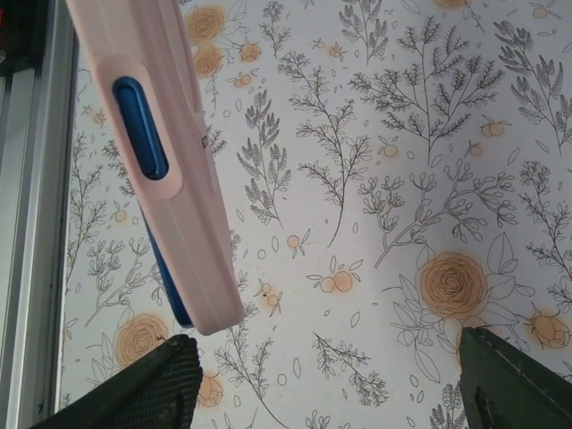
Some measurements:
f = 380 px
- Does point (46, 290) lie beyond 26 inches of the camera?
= No.
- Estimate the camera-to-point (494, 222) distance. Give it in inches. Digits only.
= 8.7
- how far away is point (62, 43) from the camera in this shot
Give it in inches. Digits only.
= 14.8
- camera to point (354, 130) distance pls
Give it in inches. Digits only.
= 10.5
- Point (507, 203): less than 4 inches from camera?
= No.
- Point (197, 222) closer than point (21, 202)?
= Yes.
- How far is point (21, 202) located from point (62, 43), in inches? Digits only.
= 6.2
